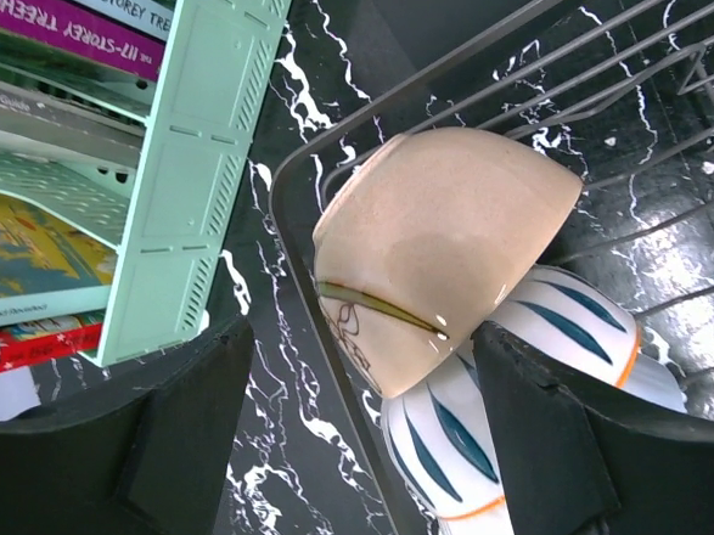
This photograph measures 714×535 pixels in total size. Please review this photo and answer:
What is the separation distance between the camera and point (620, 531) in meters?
0.068

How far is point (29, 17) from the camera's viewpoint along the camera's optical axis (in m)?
0.228

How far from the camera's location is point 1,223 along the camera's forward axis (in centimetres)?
30.9

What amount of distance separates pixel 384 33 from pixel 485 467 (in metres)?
0.264

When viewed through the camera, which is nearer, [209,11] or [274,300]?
[209,11]

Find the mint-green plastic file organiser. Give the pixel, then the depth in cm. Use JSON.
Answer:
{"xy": [200, 151], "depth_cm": 31.2}

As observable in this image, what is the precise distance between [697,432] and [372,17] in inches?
11.99

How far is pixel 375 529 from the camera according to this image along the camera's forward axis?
0.338 m

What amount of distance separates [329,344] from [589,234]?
185mm

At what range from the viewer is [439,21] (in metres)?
0.285

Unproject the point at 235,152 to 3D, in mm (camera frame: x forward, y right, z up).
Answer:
(342, -87, 83)

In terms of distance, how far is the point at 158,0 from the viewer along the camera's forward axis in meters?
0.300

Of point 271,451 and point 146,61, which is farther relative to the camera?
point 271,451

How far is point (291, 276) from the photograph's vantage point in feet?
1.139

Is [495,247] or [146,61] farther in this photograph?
[146,61]

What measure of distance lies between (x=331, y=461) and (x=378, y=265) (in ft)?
0.801

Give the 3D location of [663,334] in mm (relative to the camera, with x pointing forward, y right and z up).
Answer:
(251, 166, -37)

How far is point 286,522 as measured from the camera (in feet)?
1.215
